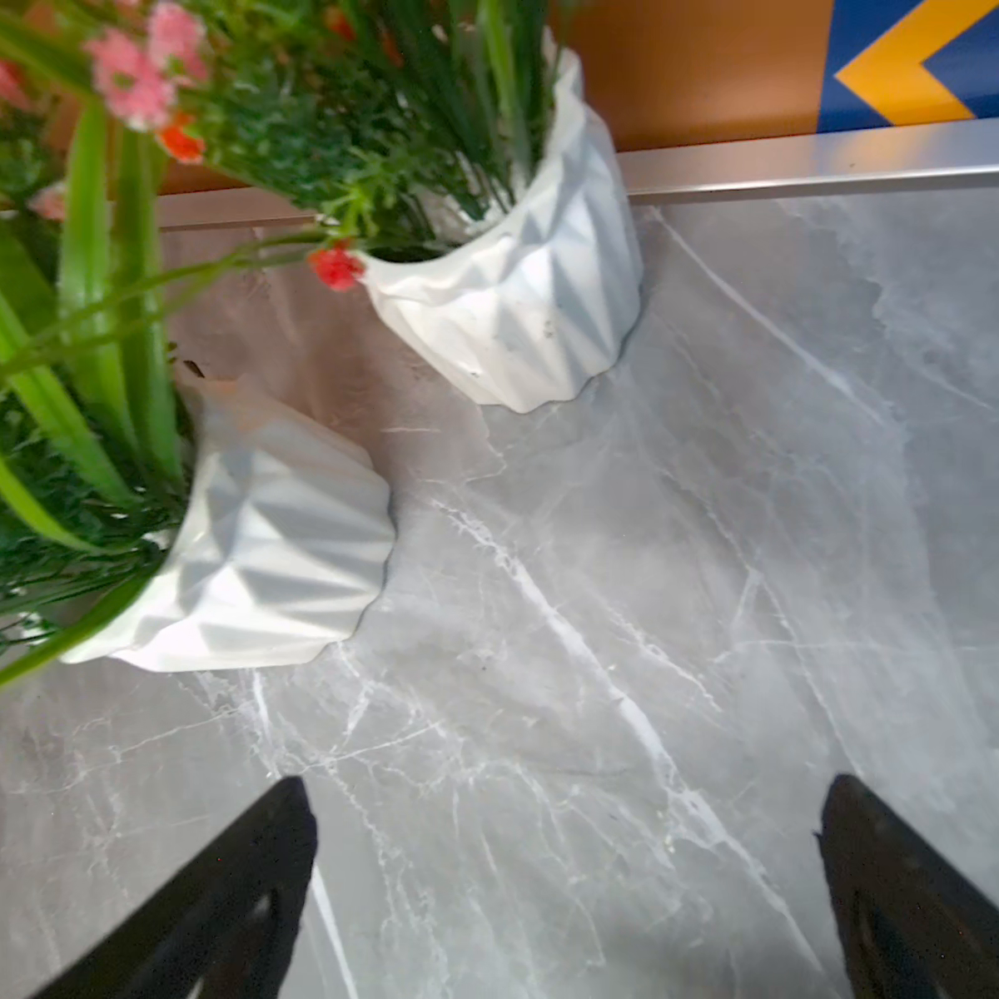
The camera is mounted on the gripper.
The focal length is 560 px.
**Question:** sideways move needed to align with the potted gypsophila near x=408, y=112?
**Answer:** Around 3.5 centimetres left.

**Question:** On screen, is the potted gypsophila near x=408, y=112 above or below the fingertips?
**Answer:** In the frame, the potted gypsophila near x=408, y=112 is above the fingertips.

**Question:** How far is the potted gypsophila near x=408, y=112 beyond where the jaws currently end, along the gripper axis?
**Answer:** Close to 7.9 centimetres.

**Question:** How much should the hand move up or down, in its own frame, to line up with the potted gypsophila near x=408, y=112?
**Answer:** Nudge it 10.1 centimetres up.

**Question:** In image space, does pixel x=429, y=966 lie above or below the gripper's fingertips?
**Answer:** Pixel x=429, y=966 appears below the gripper's fingertips in the image.

